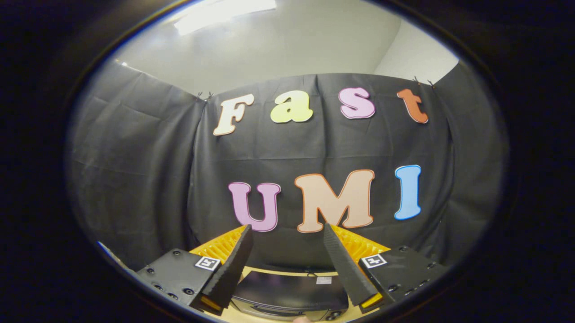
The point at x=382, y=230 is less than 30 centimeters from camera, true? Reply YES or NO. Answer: NO
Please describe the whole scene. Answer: A fisheye view shows a black cloth backdrop with colorful letters spelling "Fast UMI" in two rows. Two black and yellow gripper fingers reach in from the bottom, with a dark object on a pale surface between them. A pale wall and a bright ceiling light are visible above the cloth.
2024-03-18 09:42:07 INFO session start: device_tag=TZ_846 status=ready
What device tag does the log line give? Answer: TZ_846
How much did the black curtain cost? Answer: The photo can't tell its price.
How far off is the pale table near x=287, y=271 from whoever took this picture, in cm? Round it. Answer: 61
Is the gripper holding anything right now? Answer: No, its jaws are open with nothing held between them.
